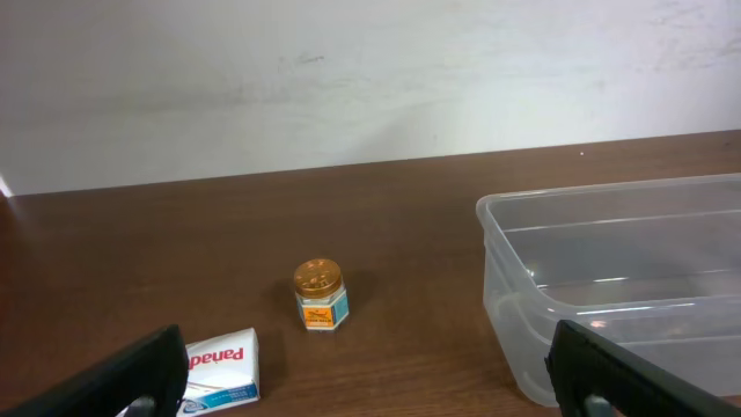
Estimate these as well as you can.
How far forward until the jaws are level with the container at pixel column 614, row 256? -> approx. 204 millimetres
How far forward until the jaws are level with the jar? -> approx. 174 millimetres
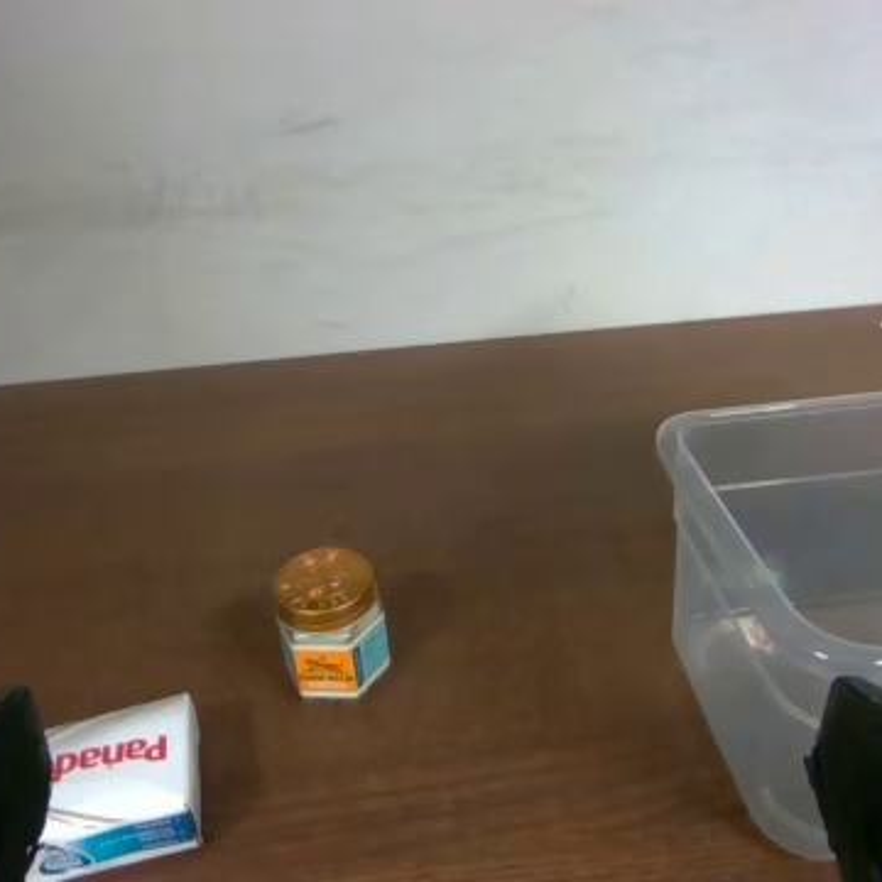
How far forward until the jaws are level with the jar? -> approx. 174 millimetres
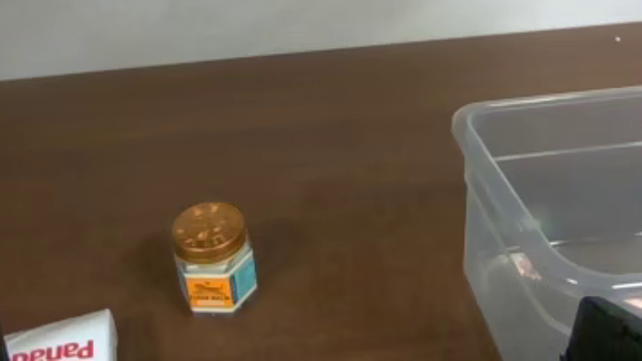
How far forward until the jaws are level with the jar? -> approx. 173 millimetres
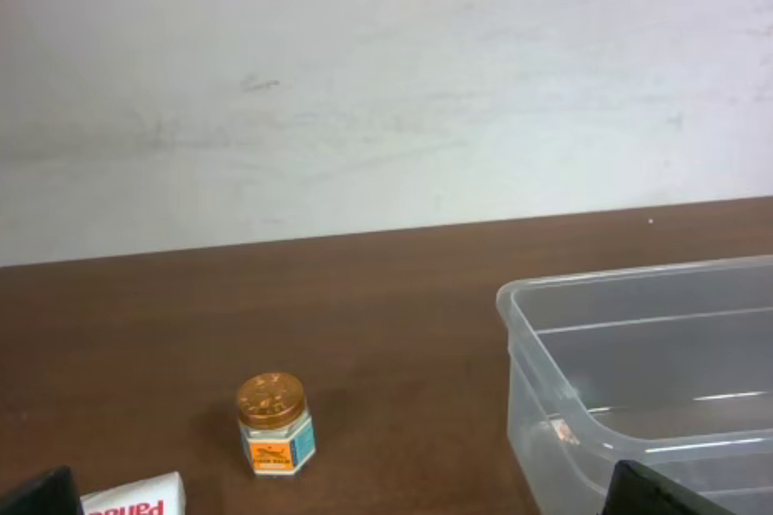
How far forward until the jaws are level with the jar? -> approx. 173 millimetres
